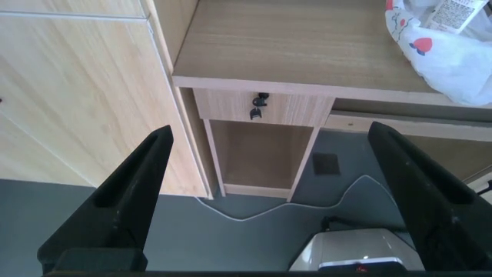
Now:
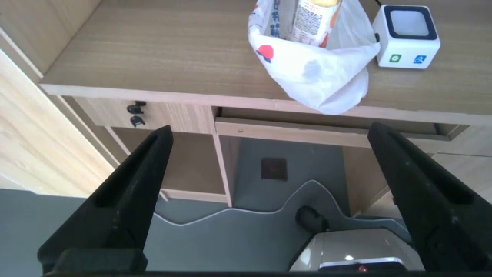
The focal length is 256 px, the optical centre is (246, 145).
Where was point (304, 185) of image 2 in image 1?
[359, 180]
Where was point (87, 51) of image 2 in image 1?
[207, 44]
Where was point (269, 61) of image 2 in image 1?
[423, 53]
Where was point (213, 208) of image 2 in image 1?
[271, 203]
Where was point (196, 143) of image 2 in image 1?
[253, 139]
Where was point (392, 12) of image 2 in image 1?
out of view
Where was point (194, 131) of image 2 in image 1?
[303, 124]
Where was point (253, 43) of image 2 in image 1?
[408, 36]
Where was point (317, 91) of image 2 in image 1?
[472, 83]
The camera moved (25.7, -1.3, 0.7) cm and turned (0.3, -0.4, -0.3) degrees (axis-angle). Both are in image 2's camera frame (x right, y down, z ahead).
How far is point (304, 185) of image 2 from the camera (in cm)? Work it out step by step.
Match in image 1: (359, 180)
Lens distortion: small
Without the rotation = (359, 180) rotated by (-0.3, 0.4, 0.3) degrees = (361, 182)
Shift in x = 361 - 304 = 57 px
Pixels from centre = 361 - 246 = 115 px
Depth = (focal length * move right - pixels from centre * move ahead) / shift = (256 * 25.7 - 115 * 0.7) / 57 = (6579.2 - 80.5) / 57 = 6498.7 / 57 = 114.0 cm
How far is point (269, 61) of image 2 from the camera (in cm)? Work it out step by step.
Match in image 1: (423, 53)
Lens distortion: small
Without the rotation = (423, 53) rotated by (-0.3, 0.4, 0.3) degrees = (426, 55)
Shift in x = 426 - 269 = 157 px
Pixels from centre = 426 - 246 = 180 px
Depth = (focal length * move right - pixels from centre * move ahead) / shift = (256 * 25.7 - 180 * 0.7) / 157 = (6579.2 - 126) / 157 = 6453.2 / 157 = 41.1 cm
